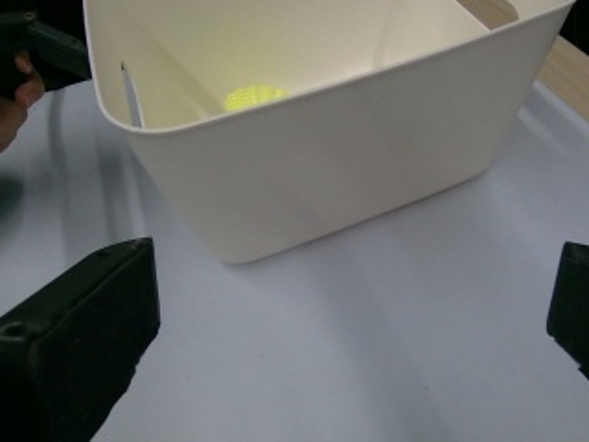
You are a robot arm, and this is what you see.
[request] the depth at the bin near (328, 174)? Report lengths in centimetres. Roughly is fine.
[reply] 23 cm
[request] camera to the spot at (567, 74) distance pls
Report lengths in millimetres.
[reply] 401 mm
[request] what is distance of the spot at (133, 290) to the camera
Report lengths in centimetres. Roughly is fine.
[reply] 8 cm
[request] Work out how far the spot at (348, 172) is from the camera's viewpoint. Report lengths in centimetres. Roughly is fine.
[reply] 24 cm
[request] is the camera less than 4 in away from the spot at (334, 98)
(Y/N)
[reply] N
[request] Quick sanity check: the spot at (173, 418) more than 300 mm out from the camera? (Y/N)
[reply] N
